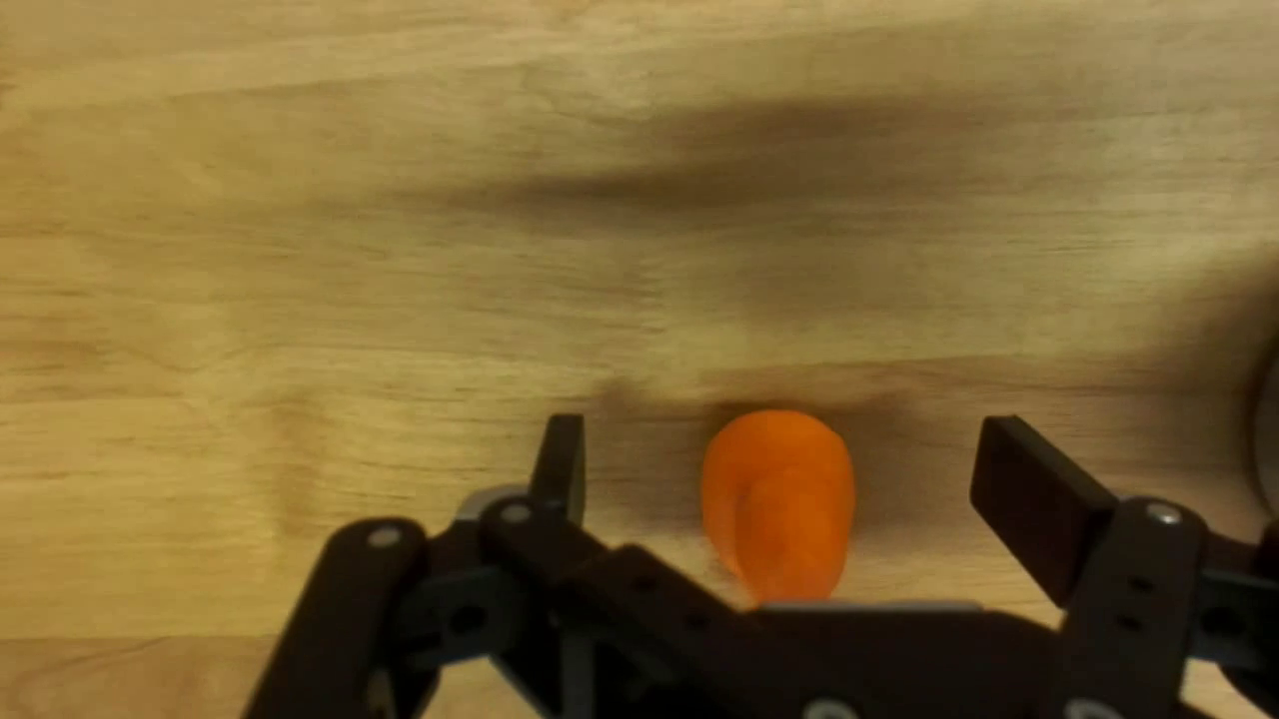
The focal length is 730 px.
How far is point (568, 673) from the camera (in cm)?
9.7
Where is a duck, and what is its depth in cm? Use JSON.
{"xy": [782, 518], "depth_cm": 15.0}
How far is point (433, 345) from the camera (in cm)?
19.1
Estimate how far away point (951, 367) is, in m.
0.18
